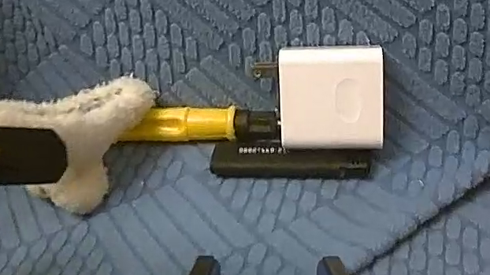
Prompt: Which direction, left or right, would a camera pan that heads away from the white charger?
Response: left

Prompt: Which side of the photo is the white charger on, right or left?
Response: right

